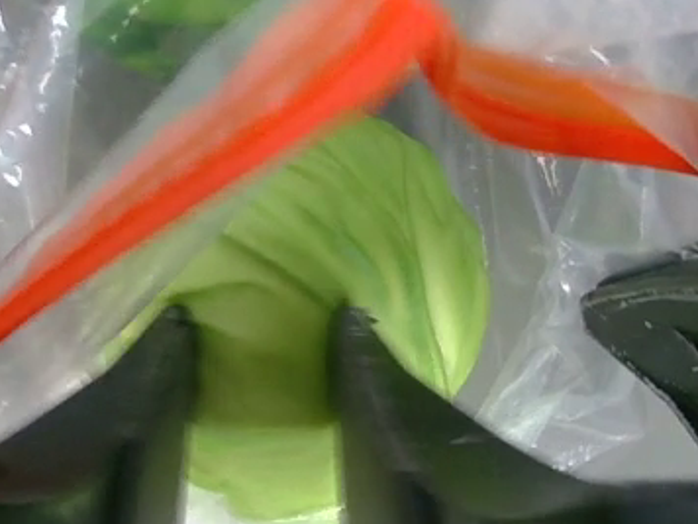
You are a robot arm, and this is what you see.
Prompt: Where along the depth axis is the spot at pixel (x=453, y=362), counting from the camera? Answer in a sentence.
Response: From where the picture was taken, the spot at pixel (x=453, y=362) is about 16 cm away.

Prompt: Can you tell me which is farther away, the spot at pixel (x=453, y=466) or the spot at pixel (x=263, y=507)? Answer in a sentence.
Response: Of the two, the spot at pixel (x=453, y=466) and the spot at pixel (x=263, y=507), the farther is the spot at pixel (x=263, y=507).

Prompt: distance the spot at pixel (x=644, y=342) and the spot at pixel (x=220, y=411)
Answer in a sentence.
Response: A string stretched from the spot at pixel (x=644, y=342) to the spot at pixel (x=220, y=411) would measure 9 cm.

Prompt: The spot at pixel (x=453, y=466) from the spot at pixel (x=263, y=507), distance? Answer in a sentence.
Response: Going straight from the spot at pixel (x=453, y=466) to the spot at pixel (x=263, y=507) covers 8 cm.

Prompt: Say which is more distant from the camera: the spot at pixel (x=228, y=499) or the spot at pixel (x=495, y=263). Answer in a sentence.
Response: Between the spot at pixel (x=228, y=499) and the spot at pixel (x=495, y=263), the greater distance from the camera belongs to the spot at pixel (x=495, y=263).

